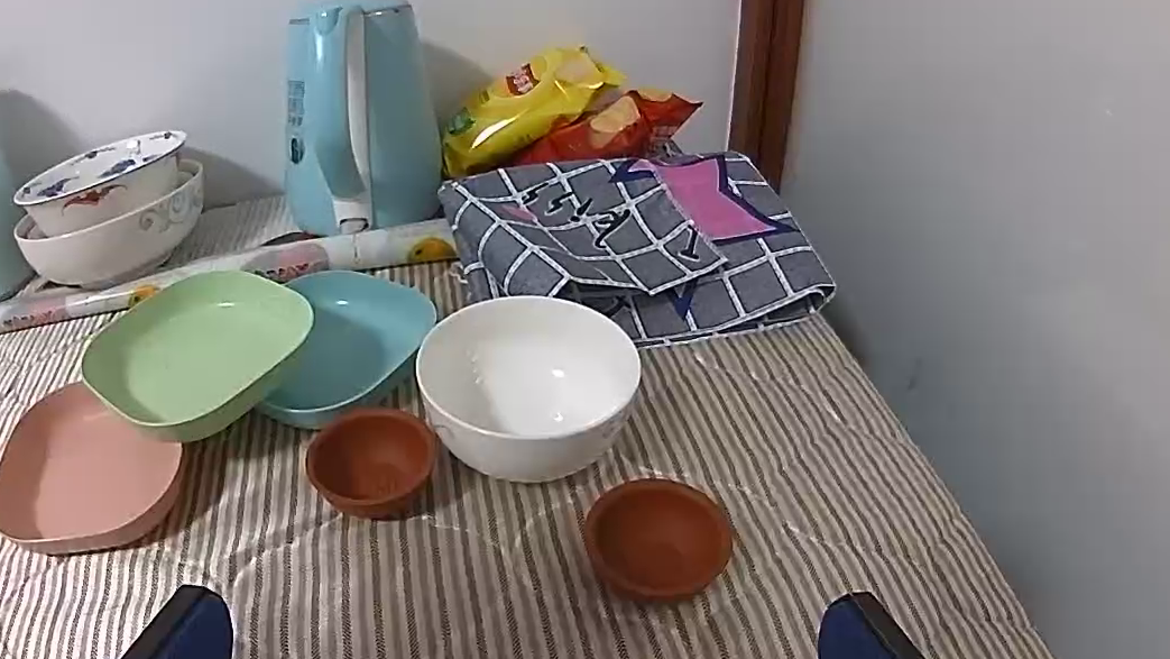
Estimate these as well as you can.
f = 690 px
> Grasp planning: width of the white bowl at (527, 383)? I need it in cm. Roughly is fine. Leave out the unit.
12
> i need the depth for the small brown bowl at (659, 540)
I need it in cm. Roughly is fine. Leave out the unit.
35
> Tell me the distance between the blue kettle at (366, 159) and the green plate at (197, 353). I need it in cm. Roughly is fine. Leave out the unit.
22
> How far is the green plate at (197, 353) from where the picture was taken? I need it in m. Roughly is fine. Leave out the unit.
0.42
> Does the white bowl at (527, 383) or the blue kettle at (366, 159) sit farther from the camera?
blue kettle
